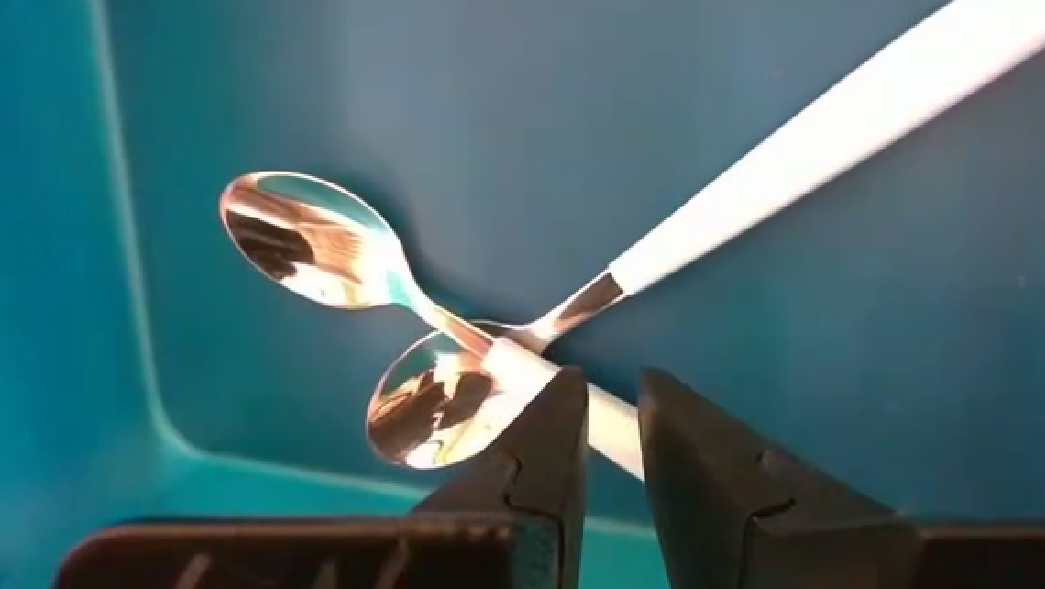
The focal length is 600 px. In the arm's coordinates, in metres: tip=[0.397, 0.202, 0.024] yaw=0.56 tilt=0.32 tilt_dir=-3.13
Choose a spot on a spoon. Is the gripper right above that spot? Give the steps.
Spoon: pixel (310, 235)
Where the gripper would land: (633, 354)
Gap right in the picture ≈ -0.072 m
Gap up in the picture ≈ 0.026 m
Picture right, in the arm's axes = (cos(yaw), sin(yaw)) = (cos(0.56), sin(0.56)) = (0.847, 0.531)
Picture up, in the arm's axes = (-sin(yaw), cos(yaw)) = (-0.531, 0.847)
Move = gap right · picture right + gap up · picture up = -0.072 · (0.847, 0.531) + 0.026 · (-0.531, 0.847) = (-0.075, -0.016) m
Goal = tip + move = (0.397, 0.202) + (-0.075, -0.016) = (0.322, 0.186) m
Length of the move = √((-0.075)² + (-0.016)²) = 0.077 m
Lined up (within 0.02 m)? 0.077 ≥ 0.02, so no
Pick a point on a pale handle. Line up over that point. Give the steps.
Pale handle: pixel (1020, 10)
Where the gripper would land: (633, 354)
Gap right in the picture ≈ 0.062 m
Gap up in the picture ≈ 0.065 m
Picture right, in the arm's axes = (cos(yaw), sin(yaw)) = (cos(0.56), sin(0.56)) = (0.847, 0.531)
Picture up, in the arm's axes = (-sin(yaw), cos(yaw)) = (-0.531, 0.847)
Move = gap right · picture right + gap up · picture up = 0.062 · (0.847, 0.531) + 0.065 · (-0.531, 0.847) = (0.018, 0.088) m
Goal = tip + move = (0.397, 0.202) + (0.018, 0.088) = (0.415, 0.290) m
Length of the move = √(0.018² + 0.088²) = 0.090 m
Lined up already (within 0.02 m)? 0.090 ≥ 0.02, so no
